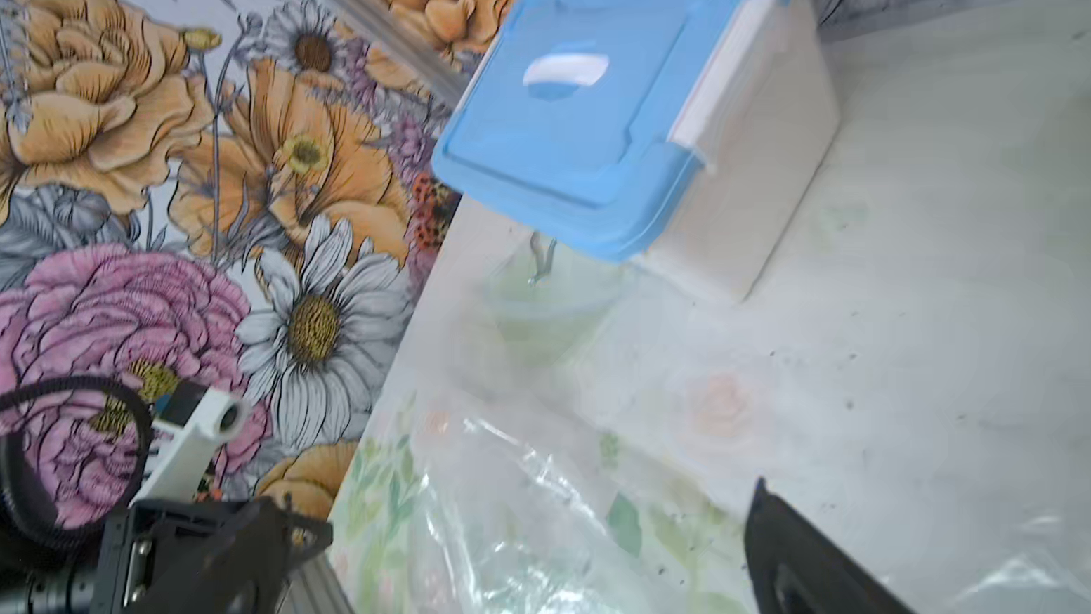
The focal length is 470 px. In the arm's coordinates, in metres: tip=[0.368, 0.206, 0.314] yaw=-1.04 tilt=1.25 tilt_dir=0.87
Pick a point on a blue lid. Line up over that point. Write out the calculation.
Blue lid: at (642, 98)
Going straight down, the gripper lands at: (894, 592)
Error right in the image ≈ -0.006 m
Error up in the image ≈ 0.248 m
Image right, in the arm's axes = (cos(yaw), sin(yaw)) = (cos(-1.04), sin(-1.04)) = (0.506, -0.862)
Image up, in the arm's axes = (-sin(yaw), cos(yaw)) = (0.862, 0.506)
Move = error right × image right + error up × image up = -0.006 × (0.506, -0.862) + 0.248 × (0.862, 0.506) = (0.211, 0.131) m
Goal = tip + move = (0.368, 0.206) + (0.211, 0.131) = (0.579, 0.337) m
Distance to move = √(0.211² + 0.131²) = 0.248 m
Lined up to begin with (within 0.02 m)? 0.248 ≥ 0.02, so no
